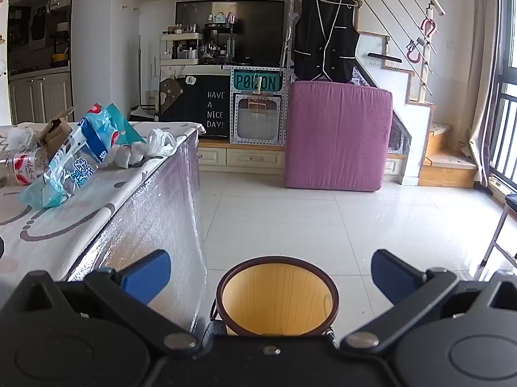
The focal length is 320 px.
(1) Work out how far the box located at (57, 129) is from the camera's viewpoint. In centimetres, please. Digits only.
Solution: 48.2
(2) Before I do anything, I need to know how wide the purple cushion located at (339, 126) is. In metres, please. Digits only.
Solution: 0.727
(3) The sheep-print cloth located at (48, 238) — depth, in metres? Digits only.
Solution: 0.306
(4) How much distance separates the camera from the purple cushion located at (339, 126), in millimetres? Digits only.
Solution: 2122
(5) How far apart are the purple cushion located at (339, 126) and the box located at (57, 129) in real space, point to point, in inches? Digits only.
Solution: 73.6
